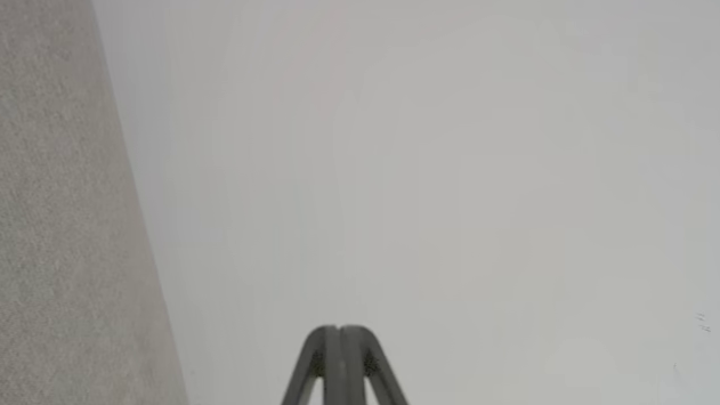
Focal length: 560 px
measured depth of pixel 232,154 = 57.0cm.
greater camera distance (pixel 479,95, pixel 74,244) = Pixel 479,95.
real distance pixel 105,242 to pixel 479,95 = 35.6cm.
pixel 15,22 depth (from camera) = 24.9cm.
distance from camera to pixel 220,217 = 60.4cm.
pixel 220,217 to pixel 74,244 straight line = 31.9cm.
